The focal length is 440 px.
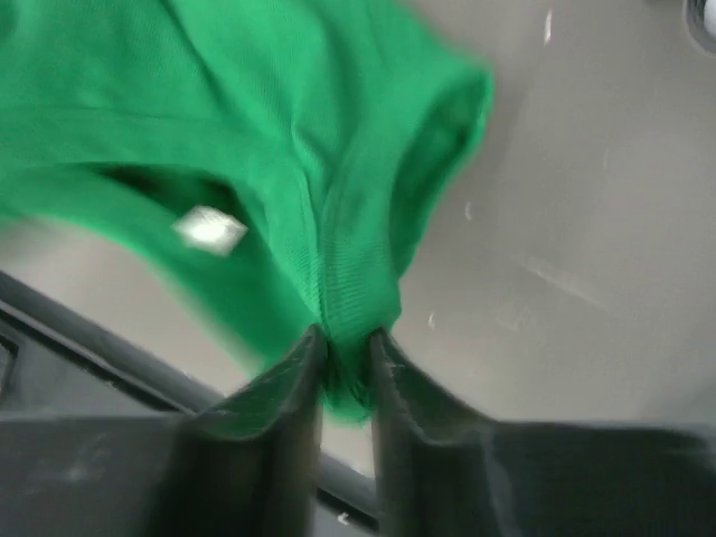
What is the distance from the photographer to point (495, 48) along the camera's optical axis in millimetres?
240

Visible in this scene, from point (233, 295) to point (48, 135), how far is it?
13.0cm

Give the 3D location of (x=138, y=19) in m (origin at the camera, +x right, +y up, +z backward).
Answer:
(-0.118, 0.136, -0.232)

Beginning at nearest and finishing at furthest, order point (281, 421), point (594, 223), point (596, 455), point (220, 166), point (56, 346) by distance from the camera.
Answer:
1. point (596, 455)
2. point (281, 421)
3. point (220, 166)
4. point (594, 223)
5. point (56, 346)

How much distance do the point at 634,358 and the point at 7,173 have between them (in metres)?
0.363

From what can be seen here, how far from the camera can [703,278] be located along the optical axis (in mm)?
244

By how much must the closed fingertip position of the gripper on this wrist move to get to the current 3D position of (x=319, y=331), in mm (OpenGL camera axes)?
(-8, 2, 16)

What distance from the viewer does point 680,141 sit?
0.763ft

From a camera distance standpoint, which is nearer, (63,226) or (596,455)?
(596,455)

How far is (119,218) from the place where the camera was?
22.4cm

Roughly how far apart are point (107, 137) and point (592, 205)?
0.268m

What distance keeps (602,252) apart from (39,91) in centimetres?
32.4

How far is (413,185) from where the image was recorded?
217mm

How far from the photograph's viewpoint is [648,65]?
229 millimetres

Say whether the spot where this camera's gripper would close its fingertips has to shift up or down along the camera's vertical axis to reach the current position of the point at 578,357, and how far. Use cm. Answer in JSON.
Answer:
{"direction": "down", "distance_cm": 3.2}

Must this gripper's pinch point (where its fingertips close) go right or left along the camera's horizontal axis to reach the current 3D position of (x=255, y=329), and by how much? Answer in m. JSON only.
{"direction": "left", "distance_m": 0.046}

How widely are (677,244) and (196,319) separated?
0.305 meters

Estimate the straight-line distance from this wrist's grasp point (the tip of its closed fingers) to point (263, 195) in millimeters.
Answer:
97

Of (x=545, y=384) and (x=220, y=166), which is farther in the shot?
(x=545, y=384)

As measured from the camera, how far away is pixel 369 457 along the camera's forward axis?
30.5 cm

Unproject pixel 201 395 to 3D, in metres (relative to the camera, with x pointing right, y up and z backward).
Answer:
(-0.115, -0.091, -0.323)

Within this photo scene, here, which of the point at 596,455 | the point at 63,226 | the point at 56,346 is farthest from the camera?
the point at 56,346

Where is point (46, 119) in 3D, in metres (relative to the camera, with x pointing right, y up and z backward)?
(-0.165, 0.081, -0.230)

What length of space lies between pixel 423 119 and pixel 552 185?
0.307 feet

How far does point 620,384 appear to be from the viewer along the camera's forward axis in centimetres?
26.3

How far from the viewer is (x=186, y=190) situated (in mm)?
237

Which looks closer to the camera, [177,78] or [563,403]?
[177,78]
